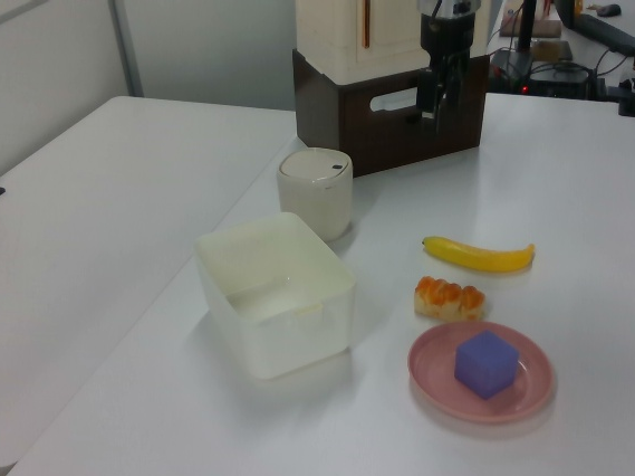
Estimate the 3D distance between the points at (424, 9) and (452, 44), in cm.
6.2
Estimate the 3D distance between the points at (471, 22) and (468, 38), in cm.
2.1
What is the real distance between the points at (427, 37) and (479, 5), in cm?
7.9
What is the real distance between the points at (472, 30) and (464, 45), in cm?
2.2
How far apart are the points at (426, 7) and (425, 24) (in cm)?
2.9
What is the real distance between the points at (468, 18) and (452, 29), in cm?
3.2
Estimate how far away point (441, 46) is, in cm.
95.8
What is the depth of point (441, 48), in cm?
96.0
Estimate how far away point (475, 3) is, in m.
0.922
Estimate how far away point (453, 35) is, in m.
0.944
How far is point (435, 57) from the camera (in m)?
0.971
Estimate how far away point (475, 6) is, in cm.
92.4
